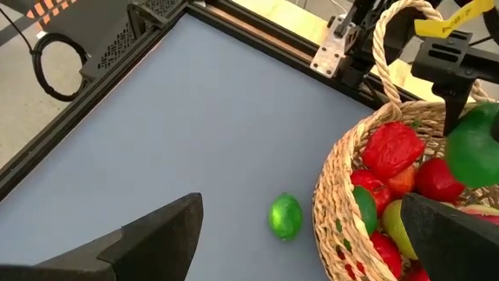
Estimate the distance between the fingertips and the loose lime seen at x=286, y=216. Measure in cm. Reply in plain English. Straight-line range from the fingertips to the loose lime seen at x=286, y=216: 30 cm.
